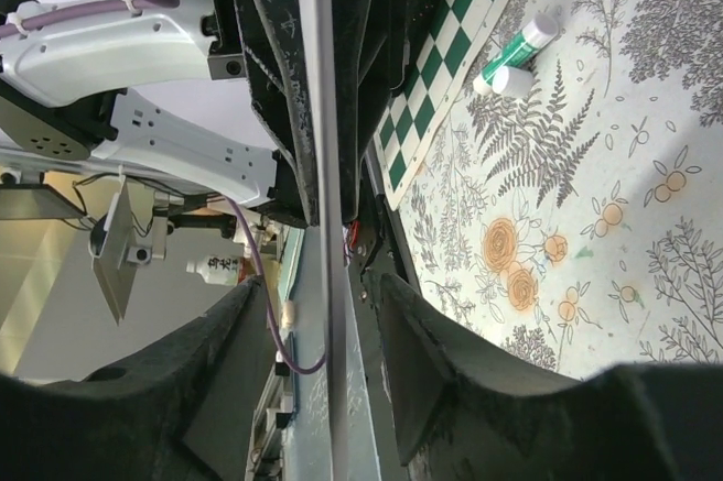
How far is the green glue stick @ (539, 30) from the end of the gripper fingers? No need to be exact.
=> Estimated at 26 cm.
